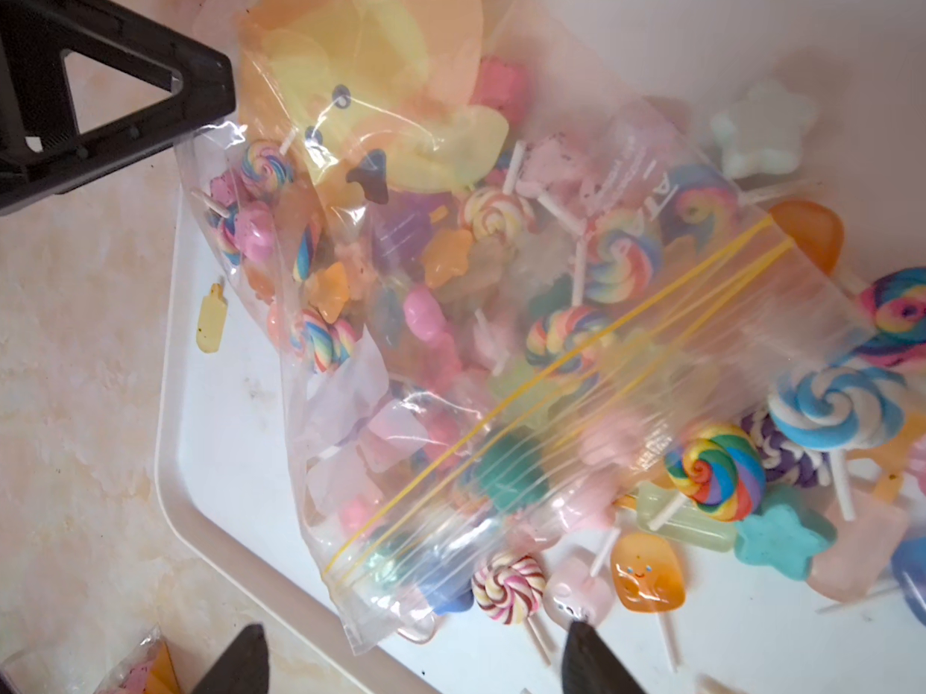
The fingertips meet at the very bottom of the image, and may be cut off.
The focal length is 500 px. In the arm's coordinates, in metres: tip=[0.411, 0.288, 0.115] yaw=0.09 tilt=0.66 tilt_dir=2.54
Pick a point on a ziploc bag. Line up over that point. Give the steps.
Ziploc bag: pixel (523, 293)
Going straight down, the gripper lands at: (537, 523)
Error right in the image: about -0.006 m
Error up in the image: about 0.070 m
Image right, in the arm's axes = (cos(yaw), sin(yaw)) = (cos(0.09), sin(0.09)) = (0.996, 0.090)
Image up, in the arm's axes = (-sin(yaw), cos(yaw)) = (-0.090, 0.996)
Move = error right * image right + error up * image up = -0.006 * (0.996, 0.090) + 0.070 * (-0.090, 0.996) = (-0.012, 0.069) m
Goal = tip + move = (0.411, 0.288) + (-0.012, 0.069) = (0.399, 0.357) m
Length of the move = sqrt((-0.012)^2 + 0.069^2) = 0.070 m
Lined up before moving (within 0.02 m)? 0.070 >= 0.02, so no
